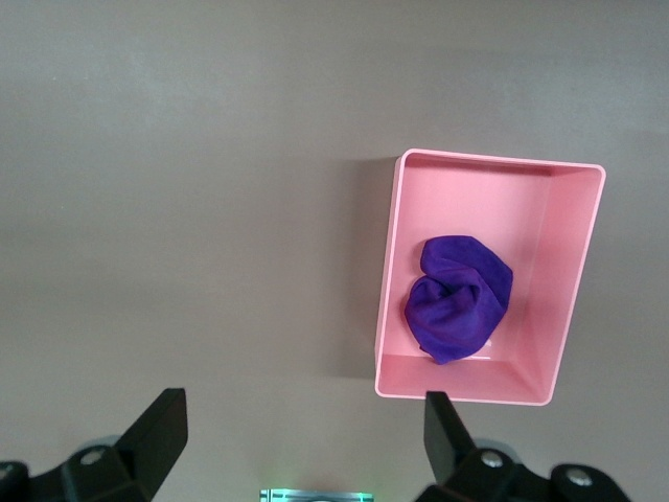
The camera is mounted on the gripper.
From the image, the width of the cloth is estimated at 0.14 m.
